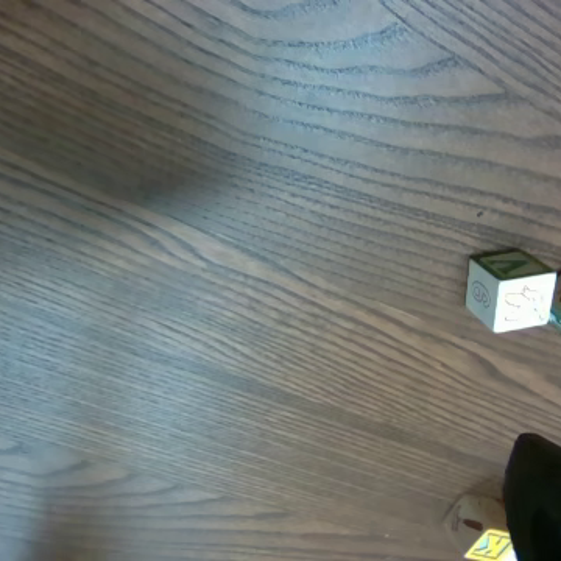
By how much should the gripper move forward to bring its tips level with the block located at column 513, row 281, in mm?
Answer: approx. 149 millimetres
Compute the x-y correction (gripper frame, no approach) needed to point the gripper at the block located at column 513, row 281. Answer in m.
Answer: right by 0.137 metres, down by 0.035 metres
